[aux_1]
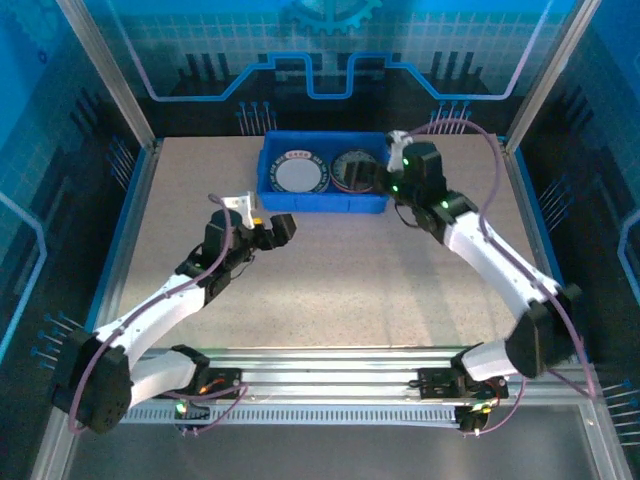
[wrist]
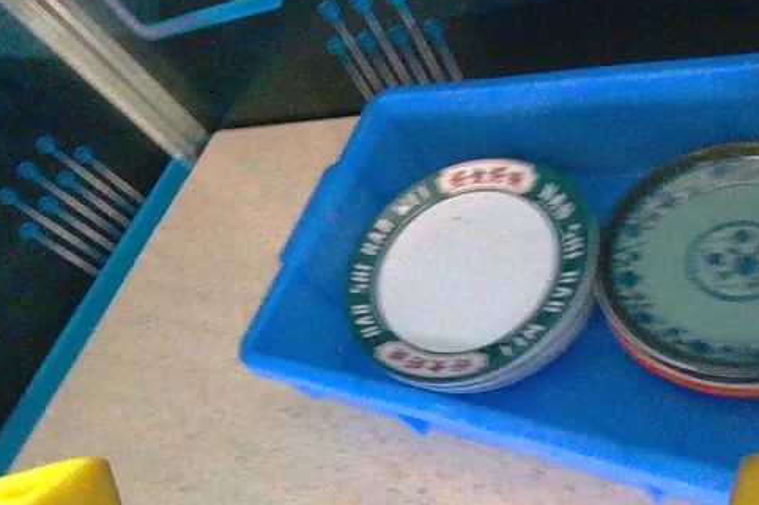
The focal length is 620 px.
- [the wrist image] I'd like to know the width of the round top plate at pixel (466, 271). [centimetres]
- 17.8 centimetres wide.
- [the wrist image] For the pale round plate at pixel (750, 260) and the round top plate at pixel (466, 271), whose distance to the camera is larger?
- The round top plate is farther.
